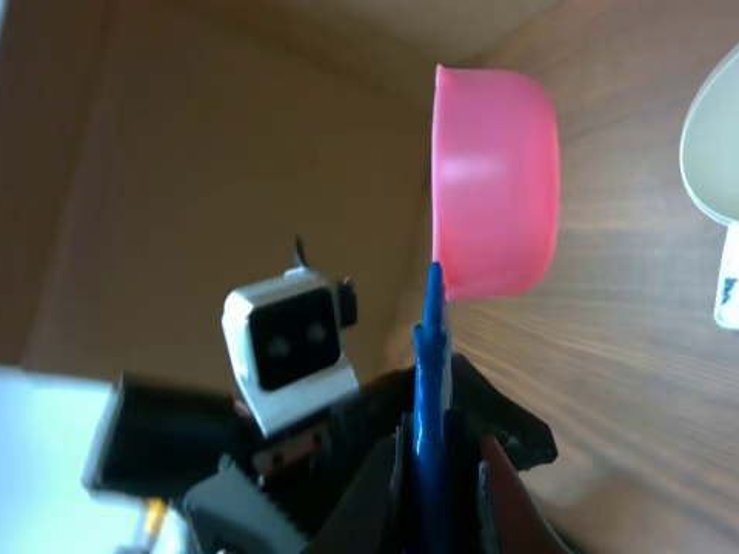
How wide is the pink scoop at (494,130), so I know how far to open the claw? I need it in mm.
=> roughly 33 millimetres
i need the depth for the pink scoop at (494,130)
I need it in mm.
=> Roughly 127 millimetres from the viewpoint.
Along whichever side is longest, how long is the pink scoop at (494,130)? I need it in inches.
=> About 2.4 inches, I think.
